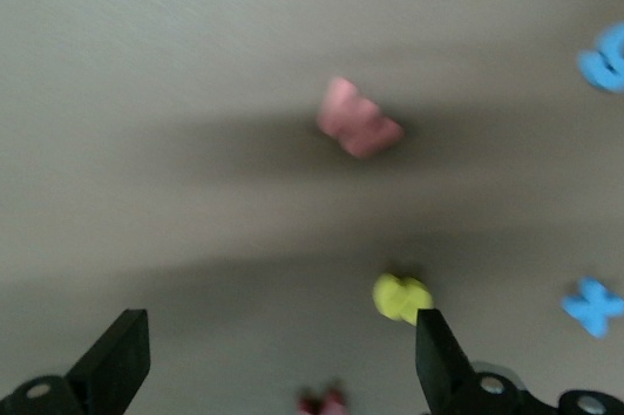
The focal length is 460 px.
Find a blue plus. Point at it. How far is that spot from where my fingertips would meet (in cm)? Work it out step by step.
Where the fingertips would meet: pixel (283, 318), depth: about 16.4 cm
Blue plus: pixel (596, 305), depth: about 22.8 cm
Ahead = object depth - fingertip depth = 22.8 - 16.4 = 6.4 cm
Right of the fingertips: about 15.4 cm
Down from the fingertips: about 1.8 cm
Distance = sqrt(ahead^2 + right^2 + down^2) = sqrt(6.4^2 + 15.4^2 + 1.8^2) = 16.8 cm
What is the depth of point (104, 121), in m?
0.200
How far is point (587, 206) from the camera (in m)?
0.227
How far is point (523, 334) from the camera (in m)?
0.239
